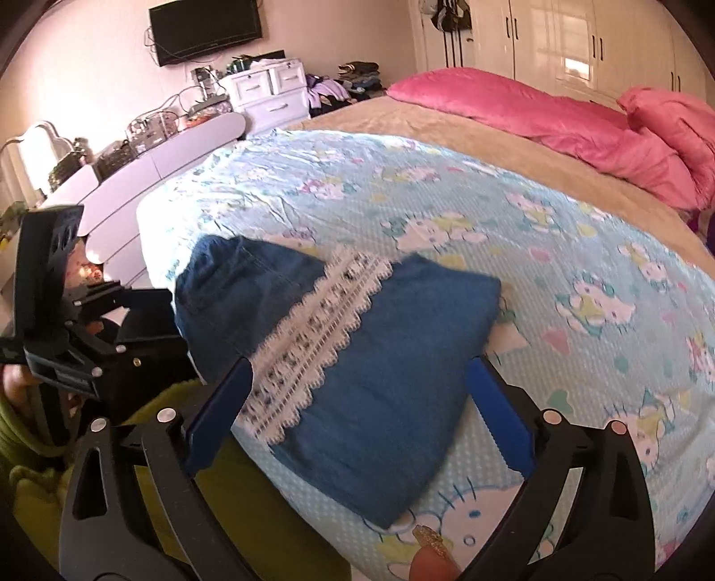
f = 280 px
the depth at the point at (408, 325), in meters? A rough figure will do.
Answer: 0.22 meters
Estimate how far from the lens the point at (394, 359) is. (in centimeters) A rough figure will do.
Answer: 21 centimeters
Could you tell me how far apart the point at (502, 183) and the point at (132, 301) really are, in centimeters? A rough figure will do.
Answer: 57 centimeters
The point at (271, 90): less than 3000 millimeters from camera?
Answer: yes
